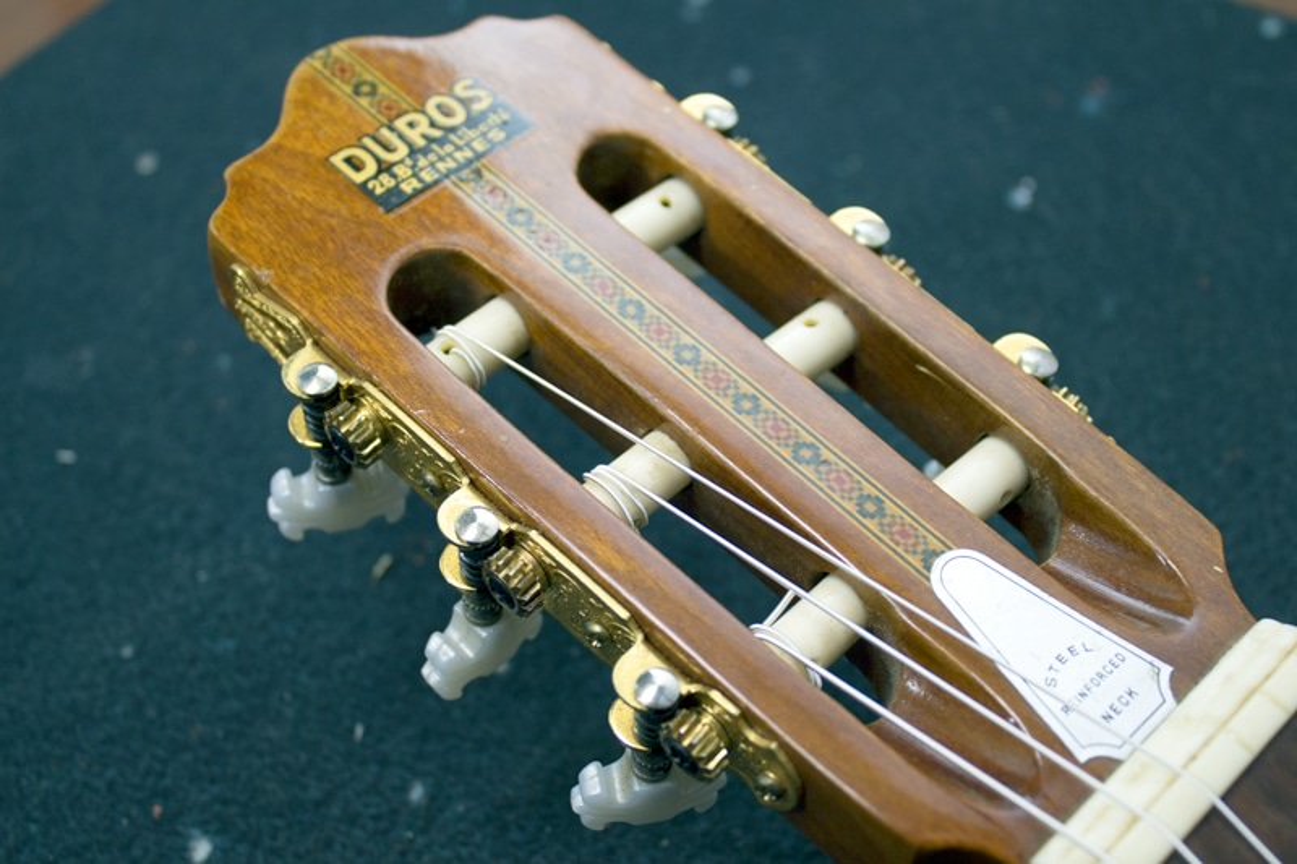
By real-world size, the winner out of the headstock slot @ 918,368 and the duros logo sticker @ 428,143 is the headstock slot.
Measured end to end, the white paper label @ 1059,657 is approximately 4.0 cm.
